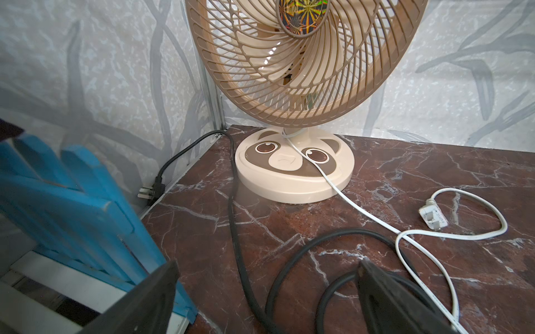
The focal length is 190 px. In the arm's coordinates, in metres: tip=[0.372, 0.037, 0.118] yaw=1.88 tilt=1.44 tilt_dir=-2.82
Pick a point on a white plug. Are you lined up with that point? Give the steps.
White plug: pixel (430, 211)
Where the gripper would land if lowered vertically: below the picture
Gap right in the picture: about 0.200 m
Gap up in the picture: about 0.113 m
Picture right, in the arm's axes = (cos(yaw), sin(yaw)) = (cos(1.88), sin(1.88)) = (-0.304, 0.953)
Picture up, in the arm's axes = (-sin(yaw), cos(yaw)) = (-0.953, -0.304)
Move = gap right * picture right + gap up * picture up = 0.200 * (-0.304, 0.953) + 0.113 * (-0.953, -0.304) = (-0.168, 0.156) m
New position = tip + move = (0.372, 0.037) + (-0.168, 0.156) = (0.204, 0.193) m
Length of the move = sqrt((-0.168)^2 + 0.156^2) = 0.229 m
Lined up (within 0.02 m)? 0.229 >= 0.02, so no
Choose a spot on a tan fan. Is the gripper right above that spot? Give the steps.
Tan fan: pixel (298, 59)
Where the gripper would land if lowered vertically: below the picture
Gap right in the picture: about 0.036 m
Gap up in the picture: about 0.179 m
Picture right, in the arm's axes = (cos(yaw), sin(yaw)) = (cos(1.88), sin(1.88)) = (-0.304, 0.953)
Picture up, in the arm's axes = (-sin(yaw), cos(yaw)) = (-0.953, -0.304)
Move = gap right * picture right + gap up * picture up = 0.036 * (-0.304, 0.953) + 0.179 * (-0.953, -0.304) = (-0.182, -0.020) m
New position = tip + move = (0.372, 0.037) + (-0.182, -0.020) = (0.190, 0.017) m
Length of the move = sqrt((-0.182)^2 + (-0.020)^2) = 0.183 m
Lined up (within 0.02 m)? 0.183 >= 0.02, so no
